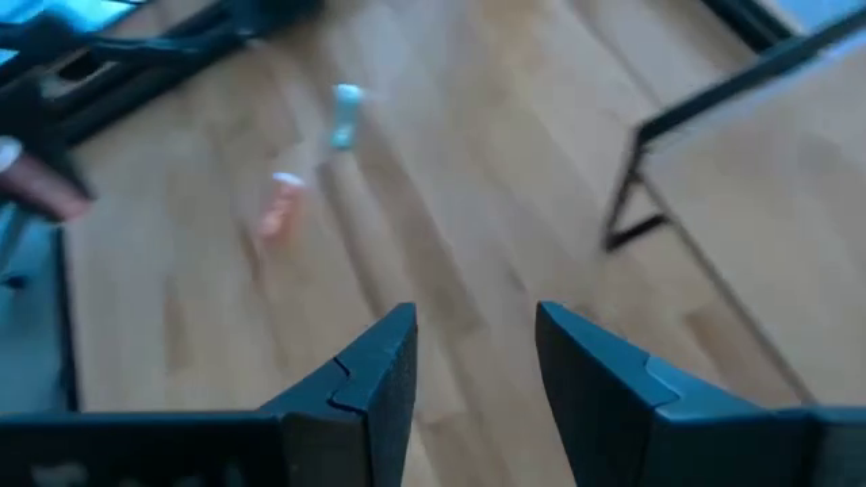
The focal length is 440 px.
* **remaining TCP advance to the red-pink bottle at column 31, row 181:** 7.1 in
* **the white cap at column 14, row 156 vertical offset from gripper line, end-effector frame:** Up: 0.4 in
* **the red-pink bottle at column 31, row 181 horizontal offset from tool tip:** Left: 10.9 in
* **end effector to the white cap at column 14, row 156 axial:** 7.2 in
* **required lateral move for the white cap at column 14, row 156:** Left
